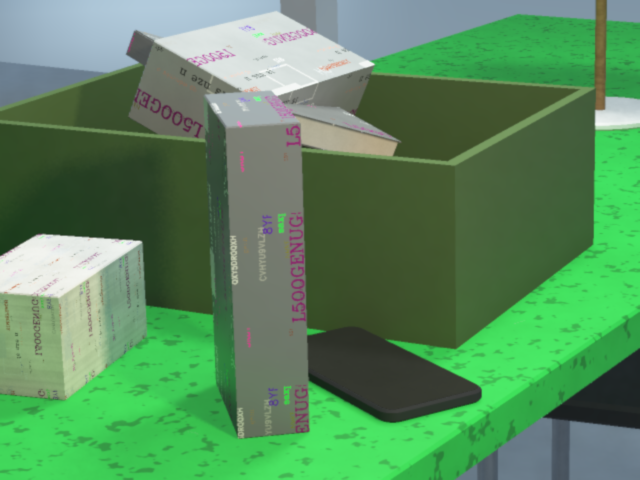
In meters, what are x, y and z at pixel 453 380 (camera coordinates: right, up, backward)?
(0.079, -0.083, -1.105)

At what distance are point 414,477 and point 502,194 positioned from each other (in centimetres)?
27.4

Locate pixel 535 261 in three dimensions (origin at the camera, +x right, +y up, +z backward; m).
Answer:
(0.150, -0.015, -1.296)

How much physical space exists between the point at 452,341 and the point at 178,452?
229mm

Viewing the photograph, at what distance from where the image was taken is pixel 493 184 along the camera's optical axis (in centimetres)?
121.1

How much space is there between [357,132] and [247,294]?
31.2 cm

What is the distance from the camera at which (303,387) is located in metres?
1.045

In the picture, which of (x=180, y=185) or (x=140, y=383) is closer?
(x=140, y=383)

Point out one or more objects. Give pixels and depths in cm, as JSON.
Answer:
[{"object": "box", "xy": [67, 312], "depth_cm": 110.7}]

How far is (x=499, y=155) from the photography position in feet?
3.985

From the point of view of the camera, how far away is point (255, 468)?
100.6cm

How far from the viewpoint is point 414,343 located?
1196 millimetres

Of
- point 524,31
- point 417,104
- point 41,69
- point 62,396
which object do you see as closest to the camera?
point 62,396

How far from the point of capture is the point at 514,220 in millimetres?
1251

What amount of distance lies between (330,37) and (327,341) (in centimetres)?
315.6

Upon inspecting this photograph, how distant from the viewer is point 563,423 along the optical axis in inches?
113.09

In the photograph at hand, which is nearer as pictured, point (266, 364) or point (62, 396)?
point (266, 364)

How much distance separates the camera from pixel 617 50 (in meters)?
2.184
